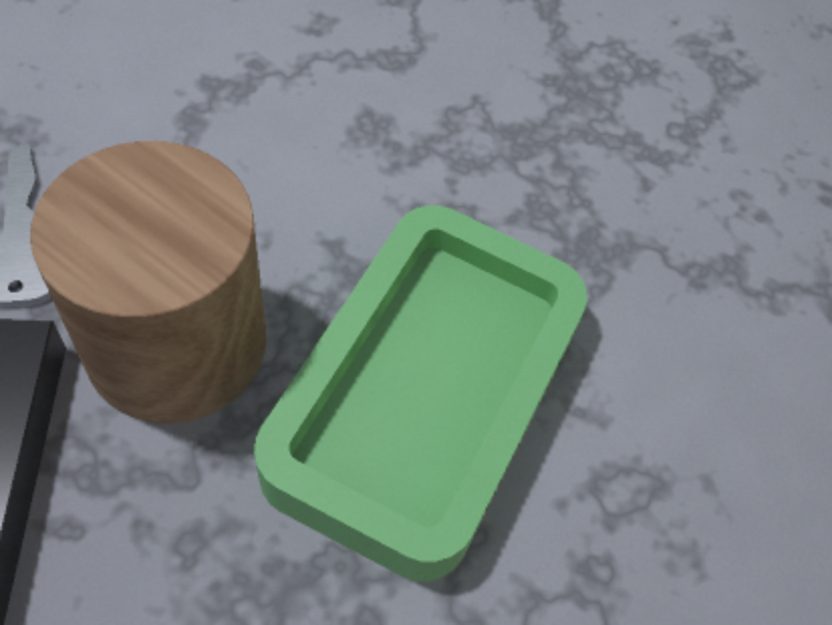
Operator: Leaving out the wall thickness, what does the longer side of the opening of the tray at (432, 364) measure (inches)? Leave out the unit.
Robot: 3
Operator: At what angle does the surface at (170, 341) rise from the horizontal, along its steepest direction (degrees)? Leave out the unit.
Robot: 90
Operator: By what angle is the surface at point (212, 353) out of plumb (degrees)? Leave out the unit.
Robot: 0
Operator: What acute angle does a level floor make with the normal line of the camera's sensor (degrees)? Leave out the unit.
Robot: 60
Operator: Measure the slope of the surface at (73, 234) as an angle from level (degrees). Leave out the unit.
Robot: 0
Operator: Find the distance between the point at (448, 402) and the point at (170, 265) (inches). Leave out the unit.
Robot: 3
